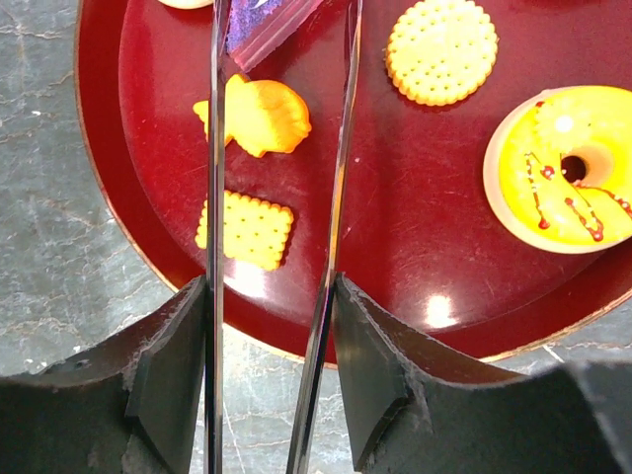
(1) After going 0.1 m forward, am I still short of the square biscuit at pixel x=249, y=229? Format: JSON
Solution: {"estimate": false}
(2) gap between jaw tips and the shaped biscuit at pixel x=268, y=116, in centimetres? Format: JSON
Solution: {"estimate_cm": 9.2}
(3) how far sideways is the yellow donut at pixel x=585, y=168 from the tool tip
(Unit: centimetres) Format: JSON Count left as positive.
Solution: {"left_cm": -13.4}
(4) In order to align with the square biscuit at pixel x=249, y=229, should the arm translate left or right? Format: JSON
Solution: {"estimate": "left"}
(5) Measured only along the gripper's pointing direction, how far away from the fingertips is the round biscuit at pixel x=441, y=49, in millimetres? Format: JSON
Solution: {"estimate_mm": 104}
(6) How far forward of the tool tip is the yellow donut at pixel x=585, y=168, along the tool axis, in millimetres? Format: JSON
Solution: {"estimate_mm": 57}
